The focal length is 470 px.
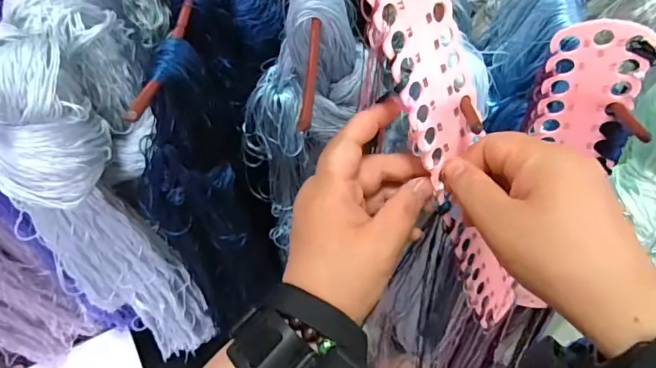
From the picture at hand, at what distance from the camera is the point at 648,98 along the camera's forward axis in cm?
38.4

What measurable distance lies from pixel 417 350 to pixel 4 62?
0.57 m

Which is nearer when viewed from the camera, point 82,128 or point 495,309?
point 82,128

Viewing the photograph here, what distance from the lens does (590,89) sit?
30.0 centimetres

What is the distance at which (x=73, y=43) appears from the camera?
1.090 feet

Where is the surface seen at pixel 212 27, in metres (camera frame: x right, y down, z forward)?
(-0.096, -0.131, 0.389)

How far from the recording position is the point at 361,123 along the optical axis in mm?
284

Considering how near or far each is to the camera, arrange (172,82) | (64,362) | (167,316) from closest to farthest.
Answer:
1. (172,82)
2. (167,316)
3. (64,362)

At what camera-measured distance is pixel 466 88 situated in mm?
300

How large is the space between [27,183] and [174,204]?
104 mm

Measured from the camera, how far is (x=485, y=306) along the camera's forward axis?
37.3 cm

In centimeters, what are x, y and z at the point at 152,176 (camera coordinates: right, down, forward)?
(-13.8, -0.6, 37.7)

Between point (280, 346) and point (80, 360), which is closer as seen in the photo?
point (280, 346)

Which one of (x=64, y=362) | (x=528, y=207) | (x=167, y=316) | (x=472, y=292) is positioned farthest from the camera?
(x=64, y=362)

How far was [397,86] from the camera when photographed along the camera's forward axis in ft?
0.86

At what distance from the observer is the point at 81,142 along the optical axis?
34.4 cm

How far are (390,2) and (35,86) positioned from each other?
228 millimetres

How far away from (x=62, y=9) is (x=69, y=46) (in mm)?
25

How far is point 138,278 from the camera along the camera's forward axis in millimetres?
500

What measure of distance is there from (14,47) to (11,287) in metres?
0.39

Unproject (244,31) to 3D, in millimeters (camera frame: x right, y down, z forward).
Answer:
(-76, -141, 430)

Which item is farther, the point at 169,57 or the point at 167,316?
the point at 167,316

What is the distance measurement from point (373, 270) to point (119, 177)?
0.28m
